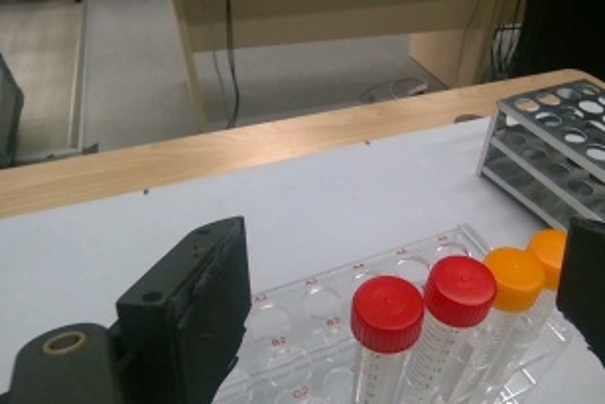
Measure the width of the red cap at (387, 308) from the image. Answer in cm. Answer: 2.0 cm.
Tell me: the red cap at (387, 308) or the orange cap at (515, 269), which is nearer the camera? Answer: The red cap.
